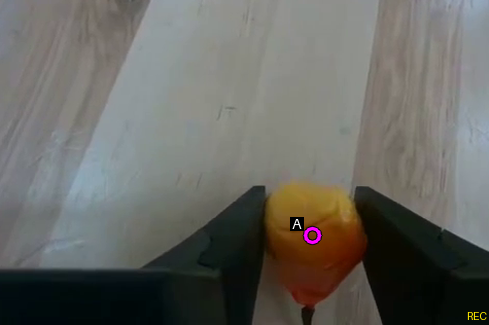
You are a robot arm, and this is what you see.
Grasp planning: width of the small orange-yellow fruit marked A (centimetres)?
about 2.6 centimetres

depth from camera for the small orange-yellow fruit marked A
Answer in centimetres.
about 8.6 centimetres

